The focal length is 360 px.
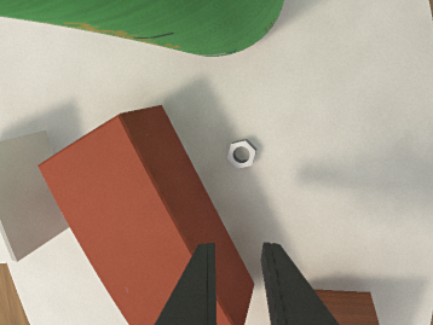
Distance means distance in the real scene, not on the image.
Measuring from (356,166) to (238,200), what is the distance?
0.158 ft

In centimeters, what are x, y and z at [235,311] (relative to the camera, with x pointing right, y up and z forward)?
(0.7, -5.2, 12.0)

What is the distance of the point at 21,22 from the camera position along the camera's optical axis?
0.481 feet

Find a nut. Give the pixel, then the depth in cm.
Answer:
[236, 160], 13.6 cm

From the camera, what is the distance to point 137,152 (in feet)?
0.350

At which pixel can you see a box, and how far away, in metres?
[146, 217], 0.111 metres

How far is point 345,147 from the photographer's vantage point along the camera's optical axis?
0.130 metres

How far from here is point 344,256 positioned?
13.9cm

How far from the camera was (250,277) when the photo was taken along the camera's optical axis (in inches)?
5.85

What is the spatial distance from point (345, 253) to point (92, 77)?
0.129 meters

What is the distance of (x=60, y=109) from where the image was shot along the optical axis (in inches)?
5.97

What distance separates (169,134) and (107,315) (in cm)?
10.8

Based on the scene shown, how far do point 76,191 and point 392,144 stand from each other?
11.6 cm

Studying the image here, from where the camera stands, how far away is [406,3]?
112mm

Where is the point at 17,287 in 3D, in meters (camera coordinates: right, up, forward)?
(-0.120, -0.076, 0.186)

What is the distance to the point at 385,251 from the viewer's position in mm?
135
